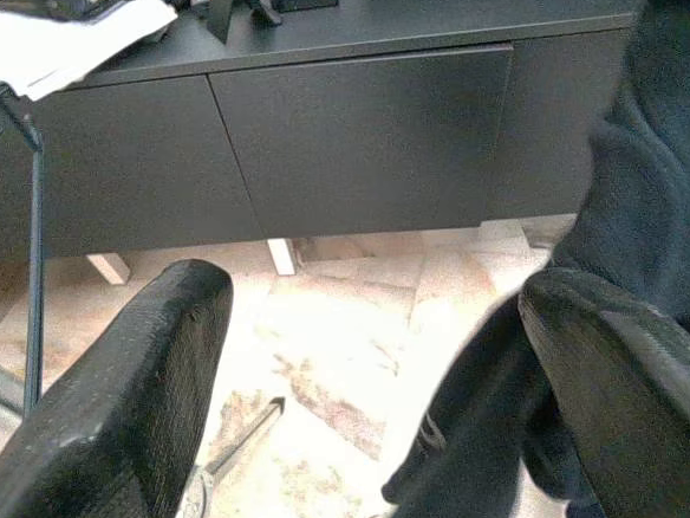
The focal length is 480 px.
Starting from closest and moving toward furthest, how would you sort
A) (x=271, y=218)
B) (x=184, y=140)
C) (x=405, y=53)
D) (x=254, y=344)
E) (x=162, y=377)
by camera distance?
(x=162, y=377) < (x=405, y=53) < (x=184, y=140) < (x=271, y=218) < (x=254, y=344)

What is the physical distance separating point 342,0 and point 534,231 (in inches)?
25.89

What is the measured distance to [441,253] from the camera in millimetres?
1027

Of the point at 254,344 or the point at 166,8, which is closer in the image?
the point at 166,8

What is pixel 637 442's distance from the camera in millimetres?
66

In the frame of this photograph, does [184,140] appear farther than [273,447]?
No

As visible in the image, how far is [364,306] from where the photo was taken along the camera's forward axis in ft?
3.17

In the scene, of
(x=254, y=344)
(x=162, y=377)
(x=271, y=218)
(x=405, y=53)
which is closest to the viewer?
(x=162, y=377)

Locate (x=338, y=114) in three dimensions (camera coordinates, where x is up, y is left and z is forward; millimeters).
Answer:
(187, 8, 613)

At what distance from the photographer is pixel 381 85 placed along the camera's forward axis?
578 millimetres

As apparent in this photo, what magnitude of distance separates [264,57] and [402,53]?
0.16 metres

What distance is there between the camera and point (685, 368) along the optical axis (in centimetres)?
6.2

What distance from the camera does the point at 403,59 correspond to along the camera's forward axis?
21.59 inches

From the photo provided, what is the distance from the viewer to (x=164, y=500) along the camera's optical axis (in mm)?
66

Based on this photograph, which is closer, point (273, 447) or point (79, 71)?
point (79, 71)

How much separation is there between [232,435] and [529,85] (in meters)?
0.72

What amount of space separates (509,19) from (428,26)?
0.09 metres

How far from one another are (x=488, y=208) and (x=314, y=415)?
0.46 meters

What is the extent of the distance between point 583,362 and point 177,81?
0.60 m

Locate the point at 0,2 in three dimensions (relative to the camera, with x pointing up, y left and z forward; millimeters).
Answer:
(328, 441, 610)

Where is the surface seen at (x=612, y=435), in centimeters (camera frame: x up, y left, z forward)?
(-2.7, -4.1, 7.1)

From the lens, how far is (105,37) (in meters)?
0.57

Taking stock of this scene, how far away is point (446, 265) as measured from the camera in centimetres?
100.6
